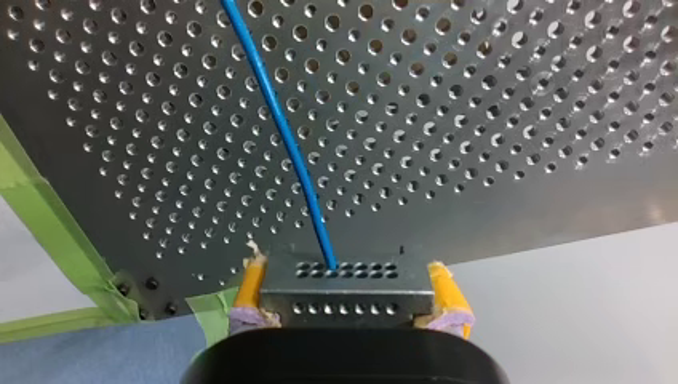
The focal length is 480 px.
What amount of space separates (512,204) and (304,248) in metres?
0.16

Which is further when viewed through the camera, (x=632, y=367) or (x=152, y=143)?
(x=632, y=367)

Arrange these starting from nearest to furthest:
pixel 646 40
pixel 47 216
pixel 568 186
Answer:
pixel 646 40 < pixel 568 186 < pixel 47 216

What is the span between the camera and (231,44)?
0.29 metres

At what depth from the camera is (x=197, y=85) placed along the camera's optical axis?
1.006 feet

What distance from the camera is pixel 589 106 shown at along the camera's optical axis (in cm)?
29.8

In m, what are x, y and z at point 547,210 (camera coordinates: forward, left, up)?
(0.342, -0.146, -0.003)

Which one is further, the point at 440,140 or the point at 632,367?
the point at 632,367

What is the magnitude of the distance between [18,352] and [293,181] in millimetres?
439

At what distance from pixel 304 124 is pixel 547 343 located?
0.29 meters

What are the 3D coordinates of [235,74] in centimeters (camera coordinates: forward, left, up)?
(30.1, 6.6, 8.2)

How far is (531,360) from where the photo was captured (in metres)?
0.45

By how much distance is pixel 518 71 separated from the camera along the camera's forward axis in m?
0.29

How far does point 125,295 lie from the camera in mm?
416

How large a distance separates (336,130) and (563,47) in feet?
0.47

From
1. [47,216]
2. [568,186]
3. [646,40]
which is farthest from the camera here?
[47,216]

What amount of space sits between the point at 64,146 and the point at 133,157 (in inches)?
1.90

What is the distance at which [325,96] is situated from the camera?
1.014 feet

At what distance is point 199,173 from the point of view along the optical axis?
34.3 cm

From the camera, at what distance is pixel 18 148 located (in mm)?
341

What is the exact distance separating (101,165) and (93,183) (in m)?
0.02

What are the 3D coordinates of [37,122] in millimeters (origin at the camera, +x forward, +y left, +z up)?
(329, 207, 57)
